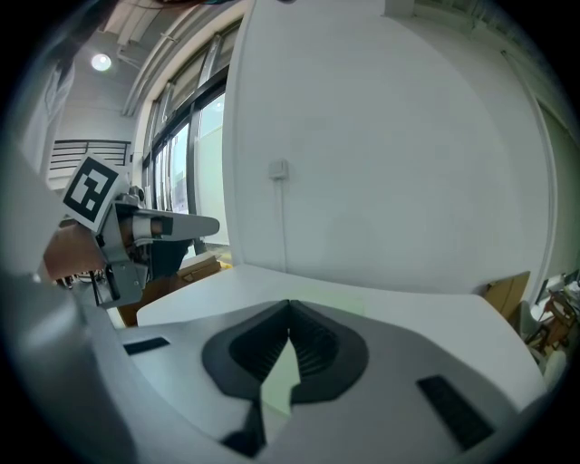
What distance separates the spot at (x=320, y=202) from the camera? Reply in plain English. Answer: Around 22.9 in.
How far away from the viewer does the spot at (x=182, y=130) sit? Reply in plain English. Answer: I'd say 57.4 in.
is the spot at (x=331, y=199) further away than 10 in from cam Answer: yes
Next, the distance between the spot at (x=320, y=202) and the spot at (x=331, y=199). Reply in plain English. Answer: ~1.9 in
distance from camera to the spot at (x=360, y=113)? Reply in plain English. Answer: The depth is 17.2 in.
